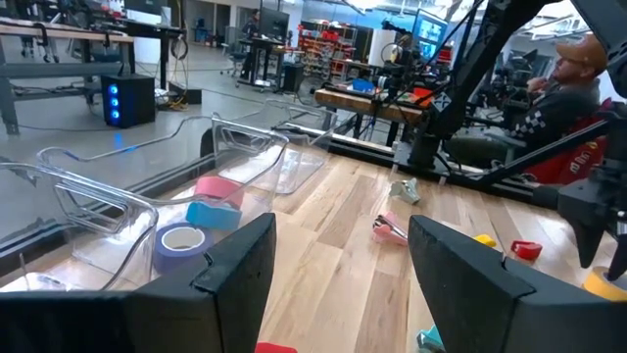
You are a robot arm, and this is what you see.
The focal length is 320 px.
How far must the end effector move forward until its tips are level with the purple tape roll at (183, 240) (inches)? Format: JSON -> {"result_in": 7.7}
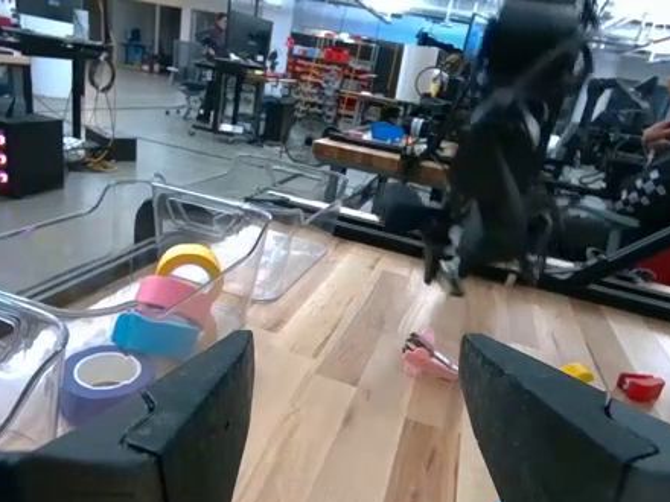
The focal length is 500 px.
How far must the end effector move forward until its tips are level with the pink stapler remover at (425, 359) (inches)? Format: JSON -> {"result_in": 12.1}
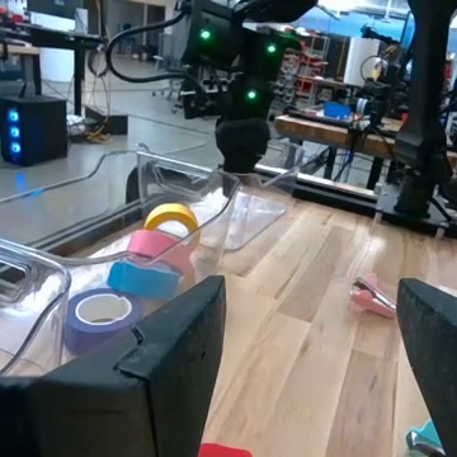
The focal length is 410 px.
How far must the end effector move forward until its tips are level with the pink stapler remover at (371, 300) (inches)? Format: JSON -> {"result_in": 12.1}
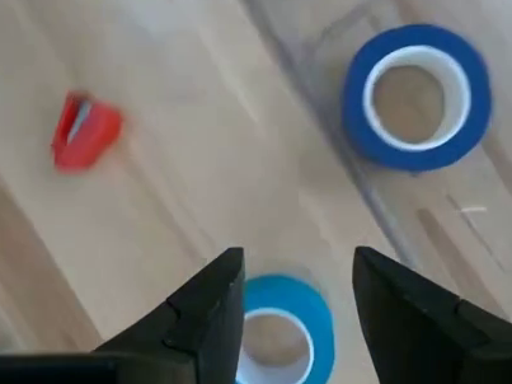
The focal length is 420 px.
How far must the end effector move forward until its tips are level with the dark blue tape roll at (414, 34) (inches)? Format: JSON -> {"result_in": 3.4}
